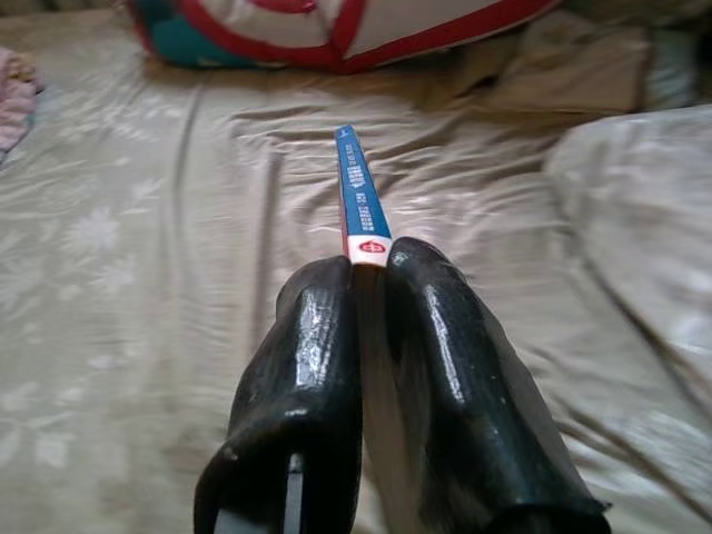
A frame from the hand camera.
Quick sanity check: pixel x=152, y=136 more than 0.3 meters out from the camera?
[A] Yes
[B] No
A
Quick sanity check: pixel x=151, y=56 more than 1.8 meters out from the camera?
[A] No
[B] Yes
A
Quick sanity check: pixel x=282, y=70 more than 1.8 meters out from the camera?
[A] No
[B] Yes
A
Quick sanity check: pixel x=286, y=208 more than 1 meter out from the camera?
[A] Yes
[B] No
B
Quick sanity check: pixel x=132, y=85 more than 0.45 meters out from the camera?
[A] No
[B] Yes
B
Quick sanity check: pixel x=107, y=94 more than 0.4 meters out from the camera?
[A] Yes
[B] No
A
